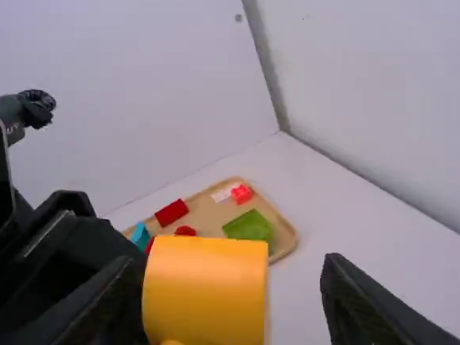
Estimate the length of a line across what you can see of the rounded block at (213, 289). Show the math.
Actual size ≈ 3.3 cm
Edge pixels: (142, 289), (266, 289)
Size in the image = 266 − 142 = 124 px
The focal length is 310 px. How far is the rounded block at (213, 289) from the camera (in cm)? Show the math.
Distance = focal length × actual size ÷ size in the image = 310 × 3.3 ÷ 124 = 8.2 cm
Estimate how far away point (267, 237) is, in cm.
46.3
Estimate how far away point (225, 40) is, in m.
0.728
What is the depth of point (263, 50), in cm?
76.9
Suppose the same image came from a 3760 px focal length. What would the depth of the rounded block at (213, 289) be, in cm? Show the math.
Distance = focal length × actual size ÷ size in the image = 3760 × 3.3 ÷ 124 = 100.1 cm
